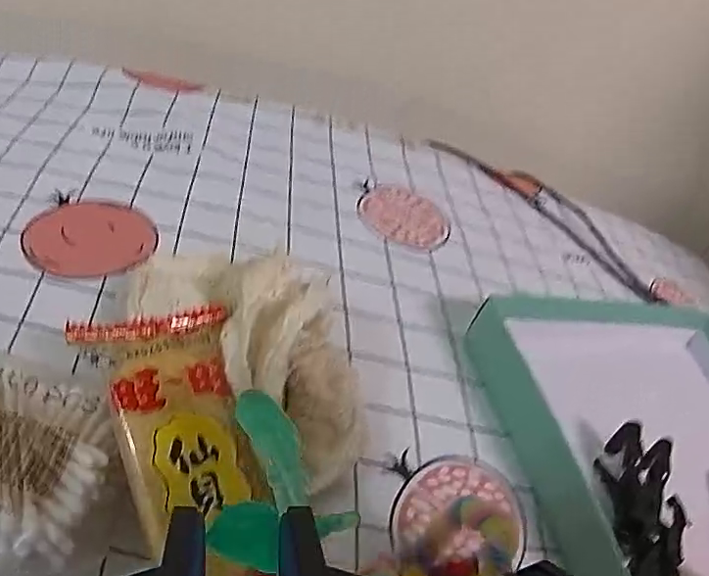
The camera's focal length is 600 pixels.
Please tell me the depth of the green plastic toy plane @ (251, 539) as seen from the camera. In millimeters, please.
129

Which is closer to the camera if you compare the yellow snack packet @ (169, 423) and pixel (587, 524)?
yellow snack packet @ (169, 423)

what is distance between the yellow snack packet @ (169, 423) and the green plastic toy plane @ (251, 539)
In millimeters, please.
52

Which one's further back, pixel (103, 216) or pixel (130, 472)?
pixel (103, 216)

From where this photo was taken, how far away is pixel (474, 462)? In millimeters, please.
252

